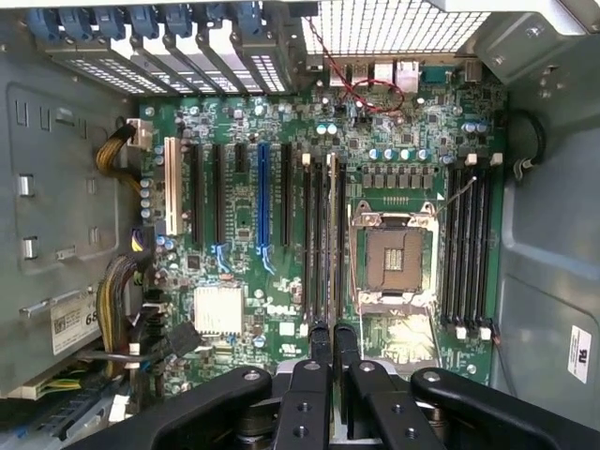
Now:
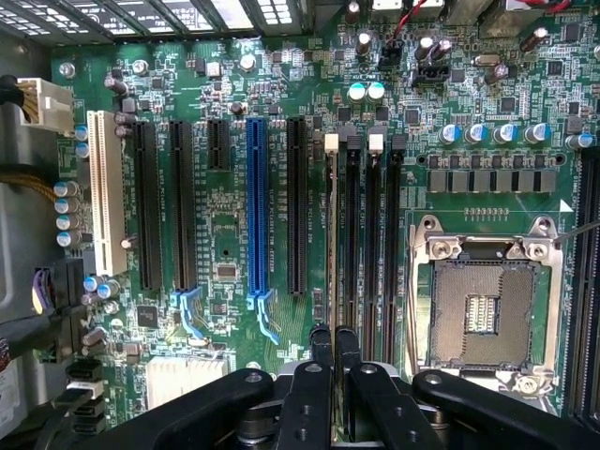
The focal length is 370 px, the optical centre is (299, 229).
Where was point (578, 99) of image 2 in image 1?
[446, 136]
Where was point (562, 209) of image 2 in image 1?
[438, 198]
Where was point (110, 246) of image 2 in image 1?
[175, 216]
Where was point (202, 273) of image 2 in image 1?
[229, 235]
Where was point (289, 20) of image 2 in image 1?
[282, 87]
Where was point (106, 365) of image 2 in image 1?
[166, 293]
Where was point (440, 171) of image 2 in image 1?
[368, 175]
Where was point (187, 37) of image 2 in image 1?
[222, 94]
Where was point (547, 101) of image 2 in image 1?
[428, 137]
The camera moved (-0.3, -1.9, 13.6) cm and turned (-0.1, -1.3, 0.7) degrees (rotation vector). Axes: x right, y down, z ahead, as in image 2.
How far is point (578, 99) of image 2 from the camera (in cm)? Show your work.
In image 1: (446, 136)
Lens distortion: small
Without the rotation = (446, 136) rotated by (0.1, 1.3, -0.7) degrees = (455, 133)
Disparity in x = 455 - 578 = -123 px
Pixels from centre = 455 - 299 = 156 px
Depth = (focal length * move right - pixels from centre * move ahead) / disparity = (370 * (-0.3) - 156 * 13.6) / (-123) = (-111 - 2121.6) / (-123) = -2232.6 / (-123) = 18.2 cm
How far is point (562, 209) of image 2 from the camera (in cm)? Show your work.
In image 1: (438, 198)
Lens distortion: small
Without the rotation = (438, 198) rotated by (0.1, 1.3, -0.7) degrees = (447, 195)
Disparity in x = 447 - 562 = -115 px
Pixels from centre = 447 - 299 = 148 px
Depth = (focal length * move right - pixels from centre * move ahead) / disparity = (370 * (-0.3) - 148 * 13.6) / (-115) = (-111 - 2012.8) / (-115) = -2123.8 / (-115) = 18.5 cm
